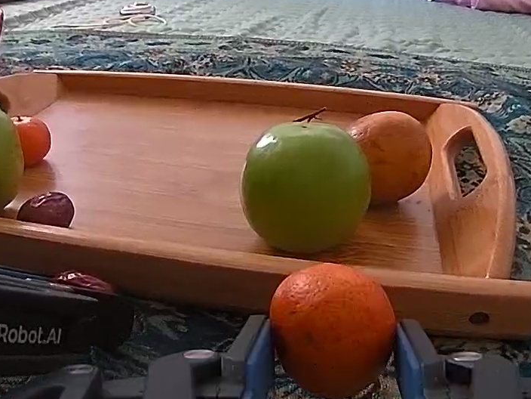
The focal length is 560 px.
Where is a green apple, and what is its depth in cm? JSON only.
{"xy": [305, 184], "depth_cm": 23.2}
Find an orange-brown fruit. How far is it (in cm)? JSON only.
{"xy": [330, 317], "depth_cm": 13.8}
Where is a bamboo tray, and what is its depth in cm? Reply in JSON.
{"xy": [145, 153], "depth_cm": 34.2}
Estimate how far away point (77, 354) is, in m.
0.12
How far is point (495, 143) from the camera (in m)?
0.30
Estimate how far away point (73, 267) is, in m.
0.22
